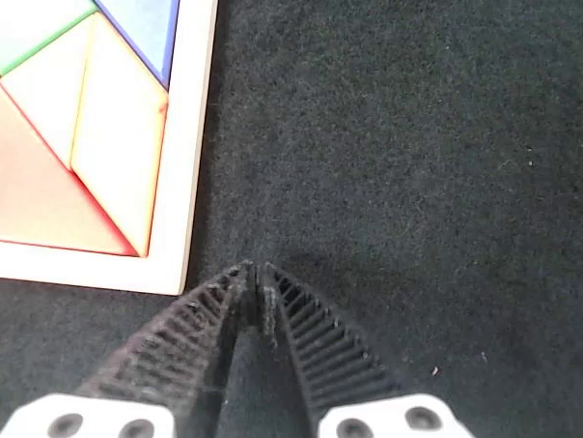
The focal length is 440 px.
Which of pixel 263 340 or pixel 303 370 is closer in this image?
pixel 303 370

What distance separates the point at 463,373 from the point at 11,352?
0.14 metres

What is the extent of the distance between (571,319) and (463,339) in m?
0.04

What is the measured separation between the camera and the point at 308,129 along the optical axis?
0.14 metres

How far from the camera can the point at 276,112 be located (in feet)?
0.46

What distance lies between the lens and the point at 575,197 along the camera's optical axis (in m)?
0.14

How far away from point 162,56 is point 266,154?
4.5 cm

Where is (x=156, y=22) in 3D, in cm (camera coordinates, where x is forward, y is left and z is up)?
(13.8, 4.3, 6.2)

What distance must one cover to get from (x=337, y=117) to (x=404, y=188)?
0.03 metres

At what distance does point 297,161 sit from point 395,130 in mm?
33

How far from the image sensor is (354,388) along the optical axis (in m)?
0.09

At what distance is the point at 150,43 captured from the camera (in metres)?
0.14

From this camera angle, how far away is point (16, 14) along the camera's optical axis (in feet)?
0.44

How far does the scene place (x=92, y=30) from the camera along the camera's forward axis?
13.6 centimetres

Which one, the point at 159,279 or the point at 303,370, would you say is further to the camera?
the point at 159,279

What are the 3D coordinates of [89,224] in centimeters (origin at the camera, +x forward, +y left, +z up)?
(13.2, 6.1, -0.2)

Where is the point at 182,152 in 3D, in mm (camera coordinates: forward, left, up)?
(135, 34, 21)

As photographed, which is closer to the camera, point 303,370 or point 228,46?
point 303,370

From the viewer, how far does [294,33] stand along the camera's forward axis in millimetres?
142

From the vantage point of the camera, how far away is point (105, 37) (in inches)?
5.36

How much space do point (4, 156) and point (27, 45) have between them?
0.116 ft
